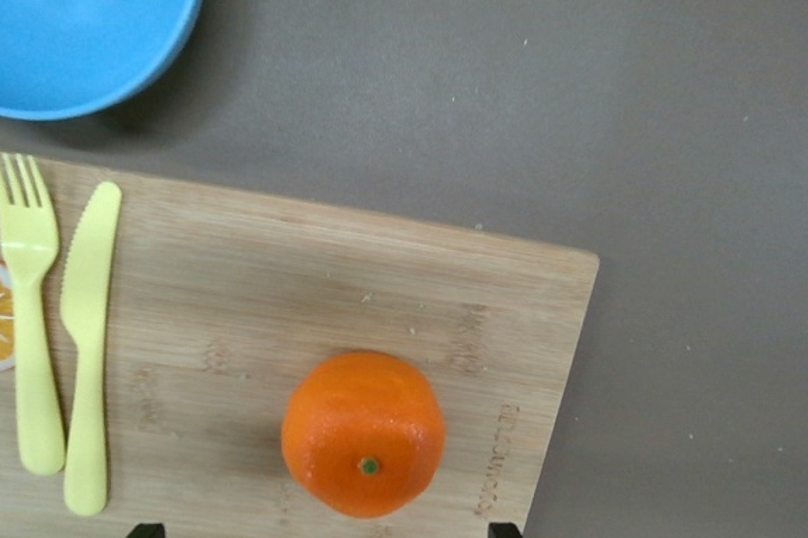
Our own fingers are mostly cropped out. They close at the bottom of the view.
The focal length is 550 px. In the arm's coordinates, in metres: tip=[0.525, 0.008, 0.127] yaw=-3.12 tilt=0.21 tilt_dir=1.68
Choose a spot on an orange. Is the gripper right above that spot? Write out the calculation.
Orange: pixel (363, 434)
Going straight down, the gripper lands at: (334, 433)
Offset right in the picture: about 0.012 m
Offset up in the picture: about 0.000 m
Picture right, in the arm's axes = (cos(yaw), sin(yaw)) = (cos(-3.12), sin(-3.12)) = (-1.000, -0.022)
Picture up, in the arm's axes = (-sin(yaw), cos(yaw)) = (0.022, -1.000)
Move = offset right * picture right + offset up * picture up = 0.012 * (-1.000, -0.022) + 0.000 * (0.022, -1.000) = (-0.012, 0.000) m
New position = tip + move = (0.525, 0.008) + (-0.012, 0.000) = (0.513, 0.008) m
Distance to move = sqrt((-0.012)^2 + 0.000^2) = 0.012 m
Lined up (within 0.02 m)? 0.012 < 0.02, so yes
